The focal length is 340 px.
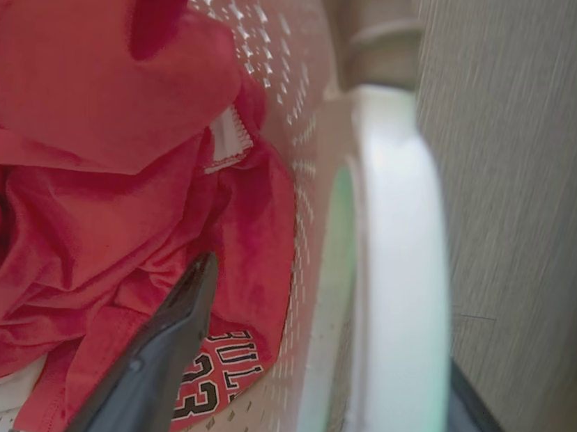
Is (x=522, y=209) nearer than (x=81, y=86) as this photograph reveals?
No

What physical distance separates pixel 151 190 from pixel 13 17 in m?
0.07

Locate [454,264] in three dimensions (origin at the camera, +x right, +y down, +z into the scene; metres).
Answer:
(0.099, 0.029, 0.208)

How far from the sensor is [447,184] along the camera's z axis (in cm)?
19.7

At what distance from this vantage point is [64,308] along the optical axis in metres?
0.16

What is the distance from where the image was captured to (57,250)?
144mm

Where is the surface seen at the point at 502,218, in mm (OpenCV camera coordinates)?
(121, 1, 197)

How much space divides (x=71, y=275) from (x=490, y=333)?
0.758 ft

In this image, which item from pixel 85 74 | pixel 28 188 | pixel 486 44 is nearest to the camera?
pixel 85 74

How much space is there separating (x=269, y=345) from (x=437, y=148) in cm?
13.9

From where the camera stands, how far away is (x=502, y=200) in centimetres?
19.5

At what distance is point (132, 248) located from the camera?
0.486 feet

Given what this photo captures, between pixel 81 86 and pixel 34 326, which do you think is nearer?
pixel 81 86

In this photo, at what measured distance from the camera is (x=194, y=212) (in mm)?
165

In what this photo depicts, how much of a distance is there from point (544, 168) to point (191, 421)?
0.750 feet

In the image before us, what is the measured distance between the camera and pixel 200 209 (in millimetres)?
167

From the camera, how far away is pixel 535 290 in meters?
0.20

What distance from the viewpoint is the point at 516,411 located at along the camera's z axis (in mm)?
220

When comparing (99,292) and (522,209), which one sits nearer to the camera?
(99,292)

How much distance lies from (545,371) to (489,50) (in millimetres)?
193

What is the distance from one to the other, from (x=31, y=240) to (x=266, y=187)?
10.3 cm

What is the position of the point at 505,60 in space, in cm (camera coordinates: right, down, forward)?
(11.6, -8.3, 18.2)

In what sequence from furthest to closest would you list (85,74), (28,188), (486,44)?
(486,44)
(28,188)
(85,74)
